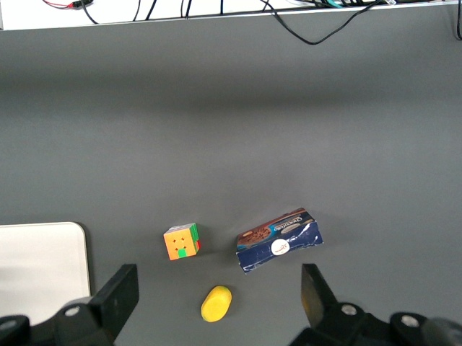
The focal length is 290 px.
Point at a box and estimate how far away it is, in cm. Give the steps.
Location: (294, 231)
Edges: (236, 254), (316, 223)
Apparent size = √((316 - 236)² + (254 - 223)²) = 86 px
True size ≈ 15.6 cm
Depth = focal length · true size / apparent size = 290 · 15.6 / 86 = 52.6 cm
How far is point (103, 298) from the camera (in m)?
0.108
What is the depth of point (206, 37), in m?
0.612
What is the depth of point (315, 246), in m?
0.568
